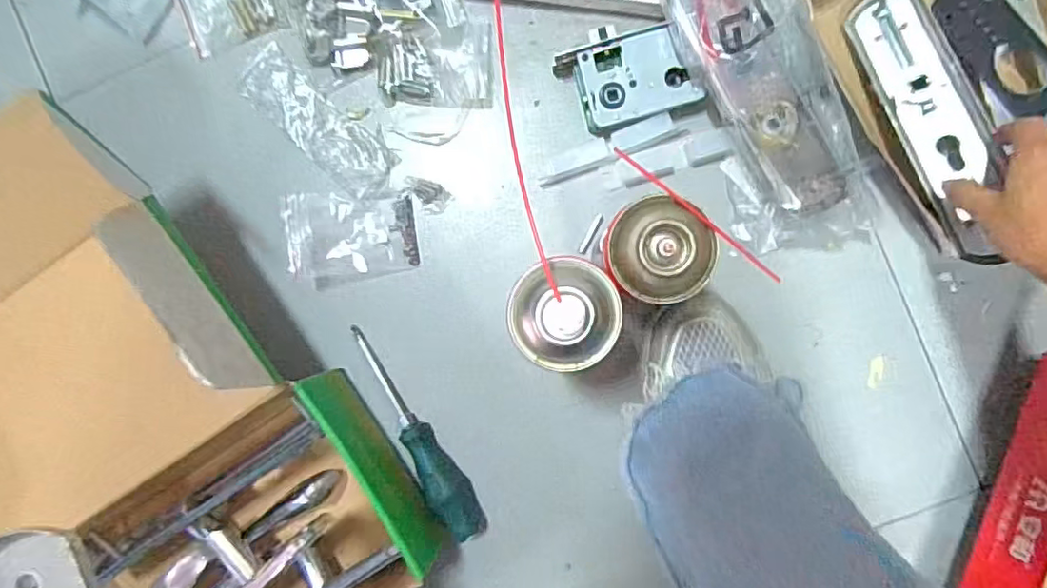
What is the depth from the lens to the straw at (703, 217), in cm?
33.7
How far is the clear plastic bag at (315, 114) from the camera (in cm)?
50.1
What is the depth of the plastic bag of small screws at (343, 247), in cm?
48.9
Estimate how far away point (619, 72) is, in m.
0.46
